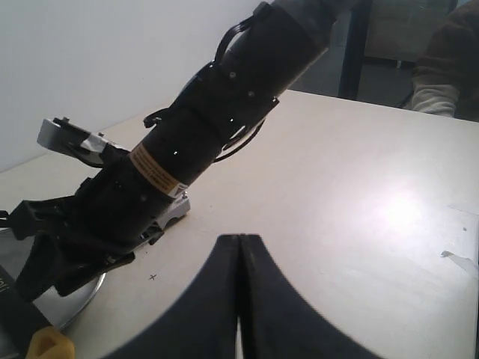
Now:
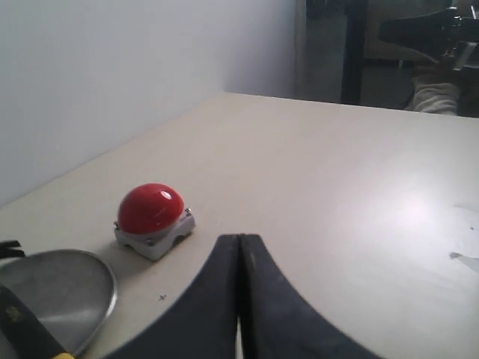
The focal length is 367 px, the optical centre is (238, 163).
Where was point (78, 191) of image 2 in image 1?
[71, 166]
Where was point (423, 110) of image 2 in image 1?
[422, 110]
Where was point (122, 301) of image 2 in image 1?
[111, 276]
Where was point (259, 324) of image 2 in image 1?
on the gripper
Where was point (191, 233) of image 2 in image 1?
[185, 216]
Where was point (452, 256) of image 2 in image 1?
[443, 254]
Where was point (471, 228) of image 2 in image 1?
[464, 229]
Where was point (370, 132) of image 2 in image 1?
[368, 128]
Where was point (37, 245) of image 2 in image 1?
hidden
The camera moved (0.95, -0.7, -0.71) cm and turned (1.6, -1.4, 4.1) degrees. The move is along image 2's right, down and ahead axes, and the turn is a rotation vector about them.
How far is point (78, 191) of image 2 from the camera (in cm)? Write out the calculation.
In image 1: (71, 166)
Lens distortion: small
Corrected for the turn = (71, 166) rotated by (-1.6, 1.4, -4.1) degrees = (83, 188)
Shift in x = 83 − 78 = 5 px, too small to triangulate
Estimated depth ≈ 66.7 cm
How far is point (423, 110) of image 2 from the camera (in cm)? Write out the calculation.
In image 1: (422, 110)
Lens distortion: small
Corrected for the turn = (422, 110) rotated by (-1.6, 1.4, -4.1) degrees = (429, 106)
Shift in x = 429 − 423 = 6 px, too small to triangulate
Estimated depth ≈ 106.5 cm
